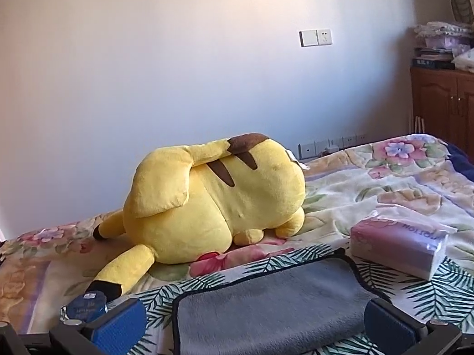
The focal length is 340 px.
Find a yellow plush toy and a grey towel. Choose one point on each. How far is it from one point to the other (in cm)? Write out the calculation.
Yellow plush toy: pixel (194, 200), depth ≈ 64.3 cm
Grey towel: pixel (248, 323), depth ≈ 46.0 cm
Gap in the image plane ≈ 21.3 cm
Depth gap = 64.3 - 46.0 = 18.3 cm
Straight-line distance = √(gap in the image plane² + depth gap²) = √(21.3² + 18.3²) = 28.1 cm
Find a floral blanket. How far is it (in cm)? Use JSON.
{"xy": [48, 266], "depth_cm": 68.4}
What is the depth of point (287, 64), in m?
1.560
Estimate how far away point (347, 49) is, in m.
1.583
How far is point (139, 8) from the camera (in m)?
1.278
